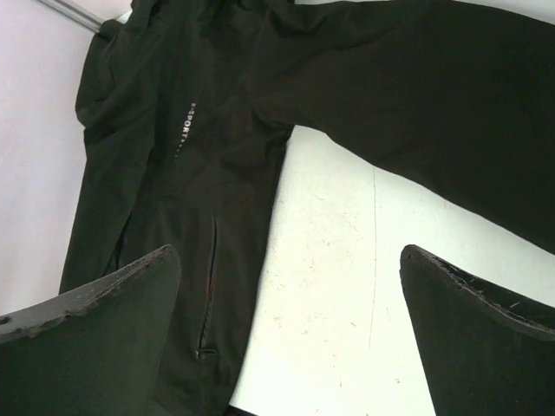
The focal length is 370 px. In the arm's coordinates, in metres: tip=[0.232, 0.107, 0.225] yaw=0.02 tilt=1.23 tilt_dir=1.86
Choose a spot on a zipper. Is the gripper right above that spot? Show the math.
Zipper: pixel (204, 351)
Where the gripper would land: (446, 278)
Error right in the picture ≈ -0.302 m
Error up in the picture ≈ -0.077 m
Picture right, in the arm's axes = (cos(yaw), sin(yaw)) = (cos(0.02), sin(0.02)) = (1.000, 0.020)
Picture up, in the arm's axes = (-sin(yaw), cos(yaw)) = (-0.020, 1.000)
Move = error right × picture right + error up × picture up = -0.302 × (1.000, 0.020) + (-0.077) × (-0.020, 1.000) = (-0.300, -0.083) m
New position = tip + move = (0.232, 0.107) + (-0.300, -0.083) = (-0.068, 0.024) m
Length of the move = √((-0.300)² + (-0.083)²) = 0.311 m
Lined up (within 0.02 m)? 0.311 ≥ 0.02, so no
